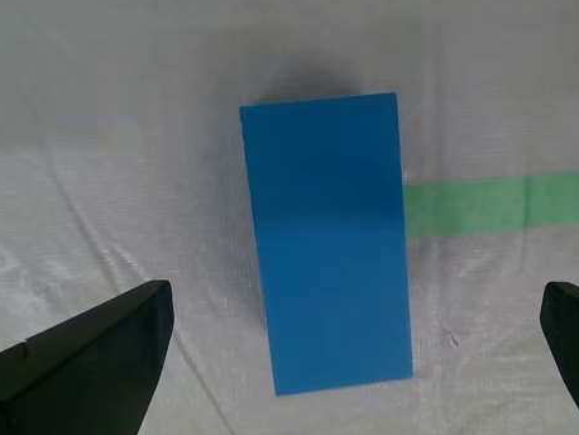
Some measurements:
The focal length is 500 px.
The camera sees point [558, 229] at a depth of 18 cm.
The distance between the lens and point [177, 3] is 15 cm.
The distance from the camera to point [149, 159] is 16 cm.
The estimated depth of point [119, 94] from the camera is 16 cm.
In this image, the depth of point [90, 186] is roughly 16 cm.
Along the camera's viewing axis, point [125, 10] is 15 cm out.
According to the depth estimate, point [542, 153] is 17 cm from the camera.
